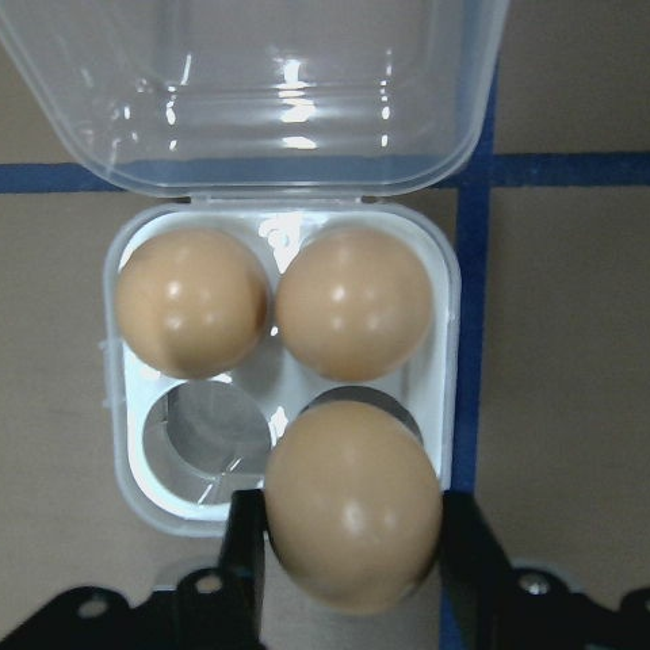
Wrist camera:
* **camera range to the brown egg at pixel <352, 505>:** 13.2 centimeters
* **the brown egg at pixel <352, 505> width:** 4.0 centimeters
